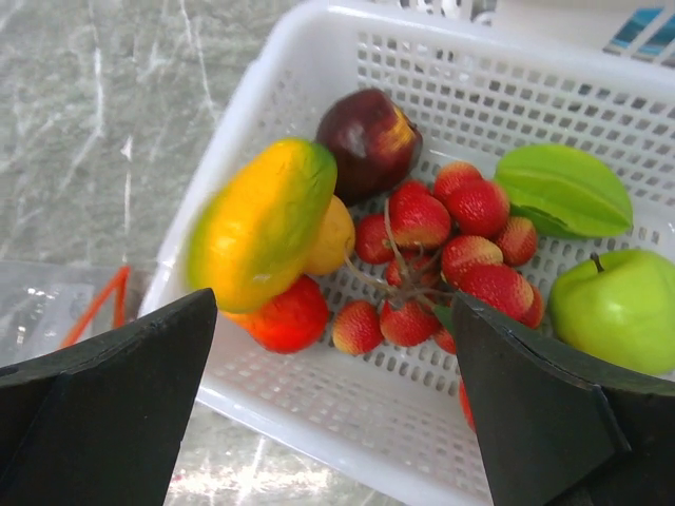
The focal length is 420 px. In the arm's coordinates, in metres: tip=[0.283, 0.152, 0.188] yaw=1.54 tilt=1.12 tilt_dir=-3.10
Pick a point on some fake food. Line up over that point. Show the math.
Fake food: at (264, 221)
Spot straight below the gripper: (370, 325)
Error right in the image ≈ -0.043 m
Error up in the image ≈ 0.045 m
Image right, in the arm's axes = (cos(yaw), sin(yaw)) = (cos(1.54), sin(1.54)) = (0.031, 1.000)
Image up, in the arm's axes = (-sin(yaw), cos(yaw)) = (-1.000, 0.031)
Move = error right * image right + error up * image up = -0.043 * (0.031, 1.000) + 0.045 * (-1.000, 0.031) = (-0.046, -0.042) m
Goal = tip + move = (0.283, 0.152) + (-0.046, -0.042) = (0.237, 0.110) m
Length of the move = sqrt((-0.046)^2 + (-0.042)^2) = 0.062 m
Already lined up (within 0.02 m)? 0.062 >= 0.02, so no
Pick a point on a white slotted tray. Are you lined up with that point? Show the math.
White slotted tray: at (316, 411)
Spot straight below the gripper: (370, 325)
Error right in the image ≈ -0.026 m
Error up in the image ≈ -0.051 m
Image right, in the arm's axes = (cos(yaw), sin(yaw)) = (cos(1.54), sin(1.54)) = (0.031, 1.000)
Image up, in the arm's axes = (-sin(yaw), cos(yaw)) = (-1.000, 0.031)
Move = error right * image right + error up * image up = -0.026 * (0.031, 1.000) + (-0.051) * (-1.000, 0.031) = (0.050, -0.028) m
Goal = tip + move = (0.283, 0.152) + (0.050, -0.028) = (0.333, 0.124) m
Length of the move = sqrt(0.050^2 + (-0.028)^2) = 0.057 m
Lined up (within 0.02 m)? 0.057 >= 0.02, so no
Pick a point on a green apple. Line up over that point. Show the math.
Green apple: at (617, 306)
Spot straight below the gripper: (370, 325)
Error right in the image ≈ 0.144 m
Error up in the image ≈ 0.007 m
Image right, in the arm's axes = (cos(yaw), sin(yaw)) = (cos(1.54), sin(1.54)) = (0.031, 1.000)
Image up, in the arm's axes = (-sin(yaw), cos(yaw)) = (-1.000, 0.031)
Move = error right * image right + error up * image up = 0.144 * (0.031, 1.000) + 0.007 * (-1.000, 0.031) = (-0.003, 0.144) m
Goal = tip + move = (0.283, 0.152) + (-0.003, 0.144) = (0.280, 0.296) m
Length of the move = sqrt((-0.003)^2 + 0.144^2) = 0.144 m
Already lined up (within 0.02 m)? 0.144 >= 0.02, so no
